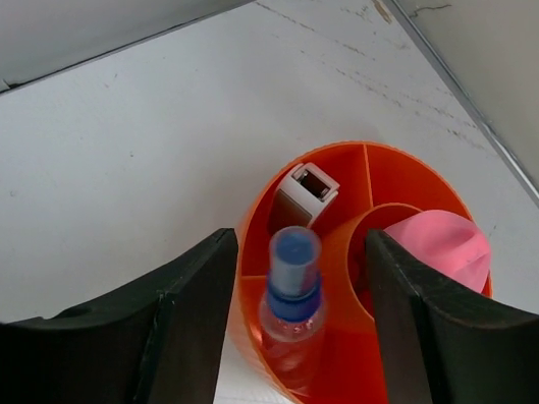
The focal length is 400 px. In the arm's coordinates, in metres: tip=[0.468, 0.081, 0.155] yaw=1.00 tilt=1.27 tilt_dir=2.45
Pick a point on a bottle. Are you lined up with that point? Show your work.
Bottle: pixel (291, 306)
Where the gripper would land if lowered straight down: (261, 264)
Gap right in the image ≈ 0.003 m
Gap up in the image ≈ -0.024 m
Image right, in the arm's axes = (cos(yaw), sin(yaw)) = (cos(1.00), sin(1.00)) = (0.540, 0.841)
Image up, in the arm's axes = (-sin(yaw), cos(yaw)) = (-0.841, 0.540)
Move = gap right × image right + gap up × image up = 0.003 × (0.540, 0.841) + (-0.024) × (-0.841, 0.540) = (0.022, -0.010) m
Goal = tip + move = (0.468, 0.081) + (0.022, -0.010) = (0.490, 0.071) m
Length of the move = √(0.022² + (-0.010)²) = 0.024 m
Lined up (within 0.02 m)? 0.024 ≥ 0.02, so no
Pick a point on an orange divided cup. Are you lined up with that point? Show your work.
Orange divided cup: pixel (387, 184)
Where the gripper would land if lowered straight down: (261, 264)
Gap right in the image ≈ 0.086 m
Gap up in the image ≈ 0.060 m
Image right, in the arm's axes = (cos(yaw), sin(yaw)) = (cos(1.00), sin(1.00)) = (0.540, 0.841)
Image up, in the arm's axes = (-sin(yaw), cos(yaw)) = (-0.841, 0.540)
Move = gap right × image right + gap up × image up = 0.086 × (0.540, 0.841) + 0.060 × (-0.841, 0.540) = (-0.004, 0.105) m
Goal = tip + move = (0.468, 0.081) + (-0.004, 0.105) = (0.464, 0.186) m
Length of the move = √((-0.004)² + 0.105²) = 0.105 m
Lined up (within 0.02 m)? 0.105 ≥ 0.02, so no
